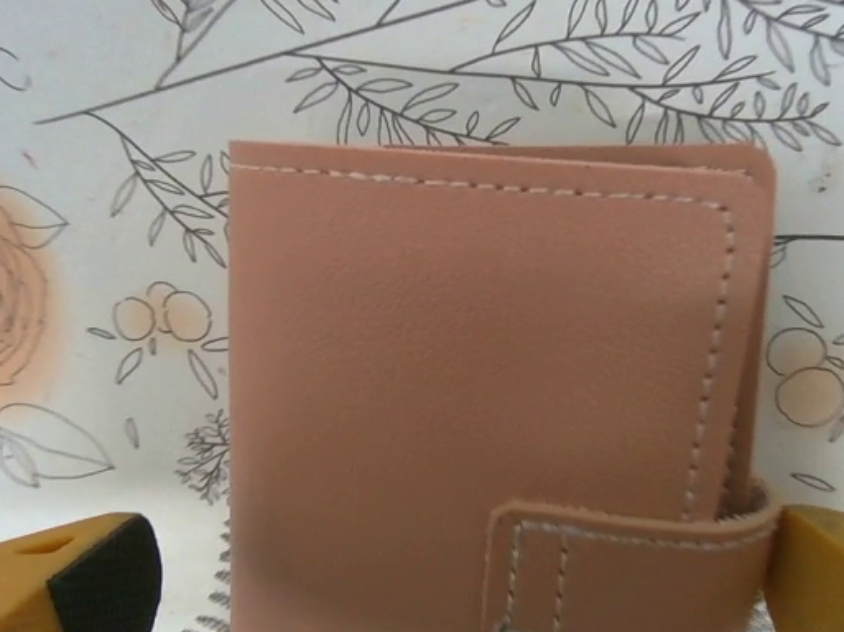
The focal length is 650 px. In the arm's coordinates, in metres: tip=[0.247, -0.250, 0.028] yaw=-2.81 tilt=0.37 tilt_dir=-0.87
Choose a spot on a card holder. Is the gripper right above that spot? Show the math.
Card holder: at (484, 402)
Going straight down, the gripper lands at: (457, 542)
Error right in the picture ≈ 0.006 m
Error up in the picture ≈ 0.023 m
Picture right, in the arm's axes = (cos(yaw), sin(yaw)) = (cos(-2.81), sin(-2.81)) = (-0.946, -0.326)
Picture up, in the arm's axes = (-sin(yaw), cos(yaw)) = (0.326, -0.946)
Move = error right × picture right + error up × picture up = 0.006 × (-0.946, -0.326) + 0.023 × (0.326, -0.946) = (0.002, -0.024) m
Goal = tip + move = (0.247, -0.250) + (0.002, -0.024) = (0.249, -0.274) m
Length of the move = √(0.002² + (-0.024)²) = 0.024 m
Lined up (within 0.02 m)? 0.024 ≥ 0.02, so no
